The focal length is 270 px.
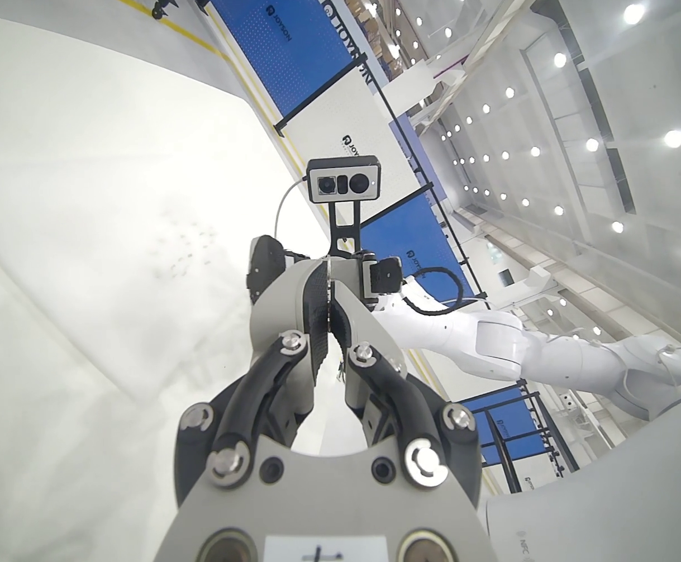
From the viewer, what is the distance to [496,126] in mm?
5732

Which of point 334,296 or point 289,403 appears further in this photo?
point 334,296

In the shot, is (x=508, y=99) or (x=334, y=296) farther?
(x=508, y=99)

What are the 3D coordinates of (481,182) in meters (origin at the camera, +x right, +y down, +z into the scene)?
(3.592, -2.515, 6.832)

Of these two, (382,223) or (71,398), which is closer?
(71,398)

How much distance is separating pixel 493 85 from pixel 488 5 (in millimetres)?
1495

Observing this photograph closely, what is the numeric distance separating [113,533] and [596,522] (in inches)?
19.16

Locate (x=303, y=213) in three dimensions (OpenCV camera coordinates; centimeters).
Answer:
(-9.3, -17.1, 67.3)

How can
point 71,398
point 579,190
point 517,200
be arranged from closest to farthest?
point 71,398, point 579,190, point 517,200

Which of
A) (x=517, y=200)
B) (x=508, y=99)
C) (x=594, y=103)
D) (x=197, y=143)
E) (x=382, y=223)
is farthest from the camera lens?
(x=517, y=200)

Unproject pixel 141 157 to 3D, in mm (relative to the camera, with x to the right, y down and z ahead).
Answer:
(-227, -141, 290)

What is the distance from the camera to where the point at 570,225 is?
207.84 inches

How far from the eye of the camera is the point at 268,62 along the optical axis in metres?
2.463

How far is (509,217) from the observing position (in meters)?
6.688

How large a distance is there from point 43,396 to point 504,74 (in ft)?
22.953

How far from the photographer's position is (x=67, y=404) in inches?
6.19

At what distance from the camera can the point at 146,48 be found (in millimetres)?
1389

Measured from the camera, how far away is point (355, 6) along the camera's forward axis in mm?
5249

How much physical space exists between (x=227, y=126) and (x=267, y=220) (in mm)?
204

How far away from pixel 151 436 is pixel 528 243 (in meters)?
7.652

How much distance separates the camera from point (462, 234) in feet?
22.108

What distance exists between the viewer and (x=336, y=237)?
299 mm

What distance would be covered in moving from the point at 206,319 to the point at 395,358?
0.252m
